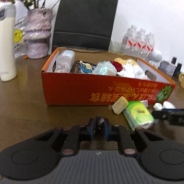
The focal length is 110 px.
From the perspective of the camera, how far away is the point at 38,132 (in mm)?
142

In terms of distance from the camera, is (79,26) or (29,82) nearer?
(29,82)

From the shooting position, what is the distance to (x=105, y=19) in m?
0.367

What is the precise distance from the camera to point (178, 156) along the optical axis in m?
0.039

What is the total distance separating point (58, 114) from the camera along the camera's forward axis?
182 millimetres

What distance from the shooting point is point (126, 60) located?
0.396 m

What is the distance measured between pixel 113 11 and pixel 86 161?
48.7cm

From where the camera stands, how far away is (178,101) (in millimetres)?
289

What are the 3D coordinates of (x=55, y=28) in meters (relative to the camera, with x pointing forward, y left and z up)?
(0.372, 0.159, 0.268)

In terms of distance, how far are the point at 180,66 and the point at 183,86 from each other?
0.216m

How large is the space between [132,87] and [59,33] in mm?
376

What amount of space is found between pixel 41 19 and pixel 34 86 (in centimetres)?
30.9

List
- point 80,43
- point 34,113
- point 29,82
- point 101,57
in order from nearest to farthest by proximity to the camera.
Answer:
point 34,113 < point 29,82 < point 101,57 < point 80,43

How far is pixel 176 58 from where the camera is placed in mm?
584

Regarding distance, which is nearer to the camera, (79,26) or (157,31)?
(79,26)

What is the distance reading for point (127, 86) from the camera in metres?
0.194

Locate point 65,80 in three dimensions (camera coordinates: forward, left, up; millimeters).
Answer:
(168, 43, 19)

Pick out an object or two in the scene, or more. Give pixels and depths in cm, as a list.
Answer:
- bench (22, 107): 17.8 cm
- small dark packet (100, 123): 14.3 cm
